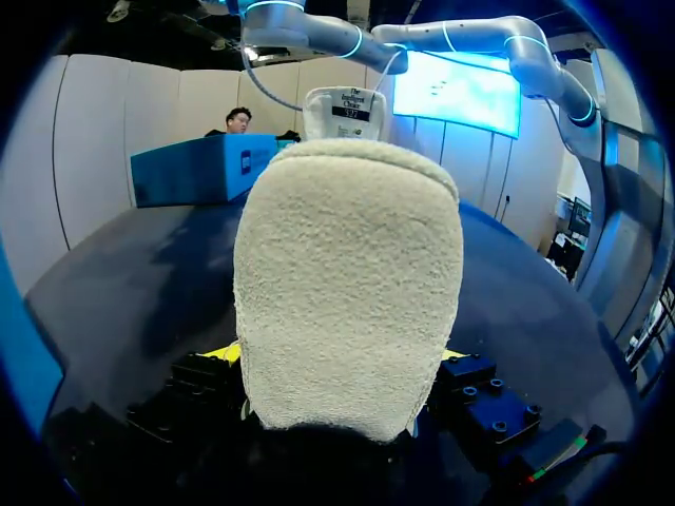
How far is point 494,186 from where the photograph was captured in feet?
5.968

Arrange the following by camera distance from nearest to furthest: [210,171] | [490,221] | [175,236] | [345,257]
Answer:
[345,257] < [175,236] < [210,171] < [490,221]

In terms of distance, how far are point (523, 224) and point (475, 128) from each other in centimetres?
141.5

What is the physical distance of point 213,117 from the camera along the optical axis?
192.3cm

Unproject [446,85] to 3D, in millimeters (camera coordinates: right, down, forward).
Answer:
(848, -1314, 1154)

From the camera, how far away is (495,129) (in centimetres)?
106.6

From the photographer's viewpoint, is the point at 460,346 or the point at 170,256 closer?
the point at 460,346

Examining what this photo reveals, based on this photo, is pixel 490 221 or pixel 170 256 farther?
pixel 490 221

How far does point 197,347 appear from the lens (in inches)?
4.97

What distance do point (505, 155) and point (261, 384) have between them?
2.628 metres

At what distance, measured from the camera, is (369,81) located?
5.538ft

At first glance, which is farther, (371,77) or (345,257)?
(371,77)

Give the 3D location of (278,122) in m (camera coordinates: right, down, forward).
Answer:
(-0.643, -1.553, 2.158)

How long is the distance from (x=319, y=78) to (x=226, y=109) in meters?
1.162

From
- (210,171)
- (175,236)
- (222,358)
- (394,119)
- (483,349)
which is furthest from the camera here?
(394,119)

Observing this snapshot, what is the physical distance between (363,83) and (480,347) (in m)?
2.420

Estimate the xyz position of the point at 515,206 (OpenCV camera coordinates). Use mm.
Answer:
(1979, -576, 1811)

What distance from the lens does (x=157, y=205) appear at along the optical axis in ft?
1.297

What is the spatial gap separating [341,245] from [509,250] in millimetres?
416

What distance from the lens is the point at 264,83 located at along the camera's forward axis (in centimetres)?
194.6

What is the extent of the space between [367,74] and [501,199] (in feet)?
6.256

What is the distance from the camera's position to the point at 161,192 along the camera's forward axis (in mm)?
381

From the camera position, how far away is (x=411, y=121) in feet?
5.723
